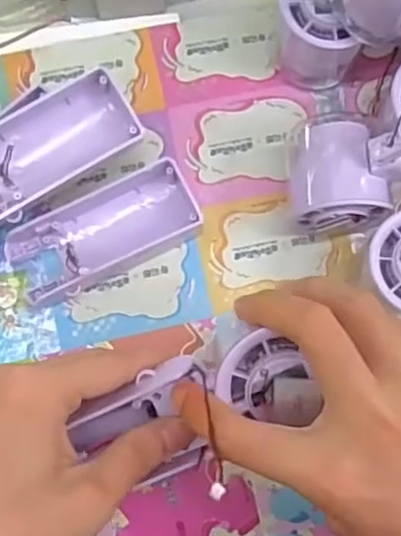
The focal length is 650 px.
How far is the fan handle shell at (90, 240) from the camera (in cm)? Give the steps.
Endpoints: (10, 267), (186, 183)
Physical size ≈ 11.3 cm
Size in pixels = √((186 - 10)² + (267 - 183)²) = 195 px
Distance = focal length · physical size / size in pixels = 650 · 11.3 / 195 = 37.7 cm
